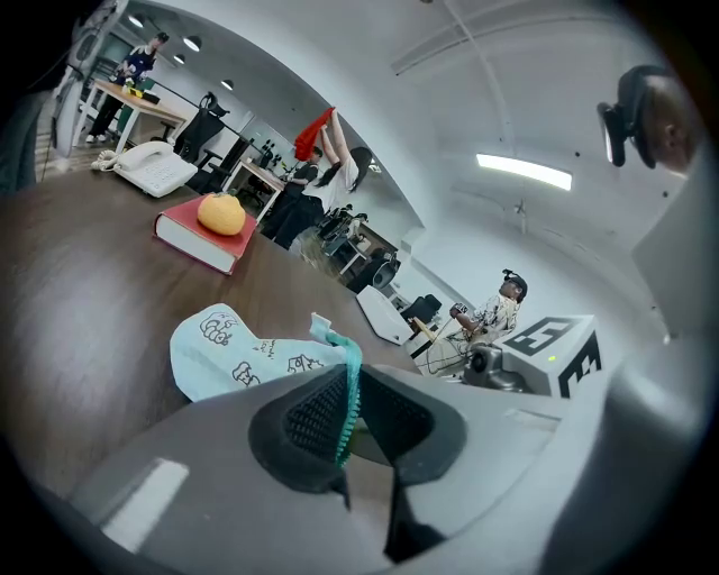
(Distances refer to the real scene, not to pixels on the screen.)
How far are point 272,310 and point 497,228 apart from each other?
3.676m

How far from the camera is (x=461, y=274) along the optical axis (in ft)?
8.873

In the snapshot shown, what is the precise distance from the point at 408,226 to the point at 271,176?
3120mm

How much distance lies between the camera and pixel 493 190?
226.0 cm

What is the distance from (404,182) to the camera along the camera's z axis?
2.788 m

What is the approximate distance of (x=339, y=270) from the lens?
4.291 meters

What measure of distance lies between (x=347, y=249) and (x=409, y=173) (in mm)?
2751

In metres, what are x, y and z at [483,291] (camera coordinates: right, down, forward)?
(2.080, 0.126, 2.356)

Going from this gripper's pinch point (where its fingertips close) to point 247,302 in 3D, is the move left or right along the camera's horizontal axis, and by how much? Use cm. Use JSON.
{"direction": "left", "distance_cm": 21.1}

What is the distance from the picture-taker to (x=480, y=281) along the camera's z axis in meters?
2.440

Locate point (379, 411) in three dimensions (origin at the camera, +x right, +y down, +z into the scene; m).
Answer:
(0.014, 0.075, 0.084)

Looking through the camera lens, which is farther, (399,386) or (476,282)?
(476,282)

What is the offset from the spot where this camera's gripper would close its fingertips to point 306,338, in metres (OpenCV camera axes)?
(-0.111, 0.062, 0.228)

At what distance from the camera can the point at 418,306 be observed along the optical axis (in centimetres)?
281.4

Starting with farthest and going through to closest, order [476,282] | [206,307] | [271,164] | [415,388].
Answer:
[271,164] > [476,282] > [206,307] > [415,388]

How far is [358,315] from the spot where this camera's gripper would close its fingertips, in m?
0.569

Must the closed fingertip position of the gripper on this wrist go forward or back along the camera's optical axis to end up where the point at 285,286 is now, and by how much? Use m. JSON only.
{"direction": "forward", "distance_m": 0.325}

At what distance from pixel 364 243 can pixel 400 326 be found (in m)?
4.059

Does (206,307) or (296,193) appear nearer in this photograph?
(206,307)

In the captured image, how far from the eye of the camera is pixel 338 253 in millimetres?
5032

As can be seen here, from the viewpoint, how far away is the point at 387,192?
15.772 ft

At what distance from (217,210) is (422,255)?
11.667 ft

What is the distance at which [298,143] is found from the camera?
3.261 ft

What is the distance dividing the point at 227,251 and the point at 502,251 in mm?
3471

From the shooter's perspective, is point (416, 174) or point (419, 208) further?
point (419, 208)

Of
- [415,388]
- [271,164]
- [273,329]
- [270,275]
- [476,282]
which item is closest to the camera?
[415,388]

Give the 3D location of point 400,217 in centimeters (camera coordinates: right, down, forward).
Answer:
(117.3, -172.7, 414.1)
